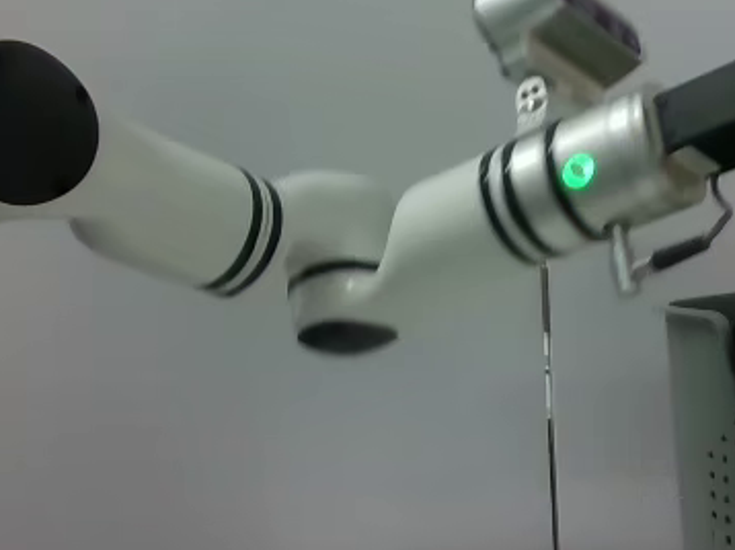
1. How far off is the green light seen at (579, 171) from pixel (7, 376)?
48.2 centimeters
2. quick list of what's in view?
A robot arm with a camera-like device and a cable near its end, a plain wall, and part of a grey object with small holes.
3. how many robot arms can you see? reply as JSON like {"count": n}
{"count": 1}
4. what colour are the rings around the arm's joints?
The rings are black.
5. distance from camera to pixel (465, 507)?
86.1 centimeters
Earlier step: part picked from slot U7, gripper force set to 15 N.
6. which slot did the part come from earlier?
Slot U7
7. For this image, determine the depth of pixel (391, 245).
56.5 centimeters
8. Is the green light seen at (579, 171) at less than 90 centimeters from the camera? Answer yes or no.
yes
